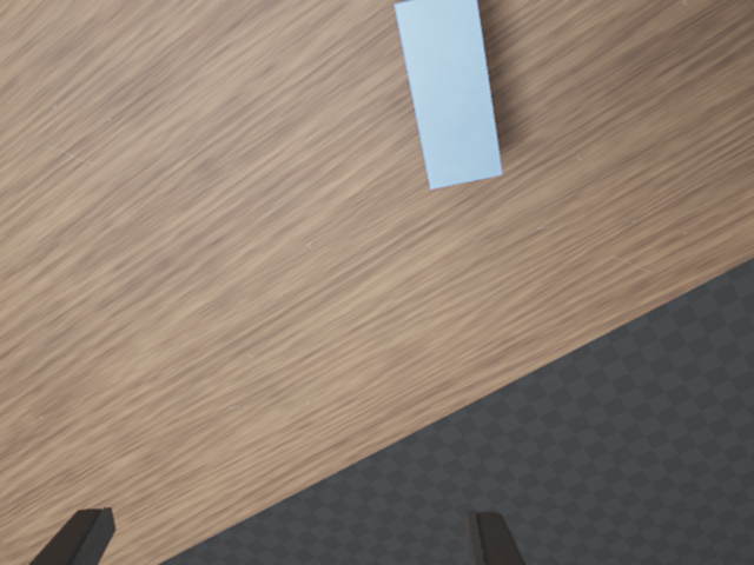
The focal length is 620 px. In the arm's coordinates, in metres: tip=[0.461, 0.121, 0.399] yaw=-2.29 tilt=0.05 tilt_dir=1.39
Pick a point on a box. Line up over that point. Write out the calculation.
Box: at (450, 90)
Where the gripper would land: (369, 170)
Error right in the picture ≈ 0.050 m
Error up in the picture ≈ 0.063 m
Picture right, in the arm's axes = (cos(yaw), sin(yaw)) = (cos(-2.29), sin(-2.29)) = (-0.659, -0.752)
Picture up, in the arm's axes = (-sin(yaw), cos(yaw)) = (0.752, -0.659)
Move = error right × picture right + error up × picture up = 0.050 × (-0.659, -0.752) + 0.063 × (0.752, -0.659) = (0.014, -0.079) m
New position = tip + move = (0.461, 0.121) + (0.014, -0.079) = (0.475, 0.042) m
Distance to move = √(0.014² + (-0.079)²) = 0.080 m
Lined up already (within 0.02 m)? 0.080 ≥ 0.02, so no
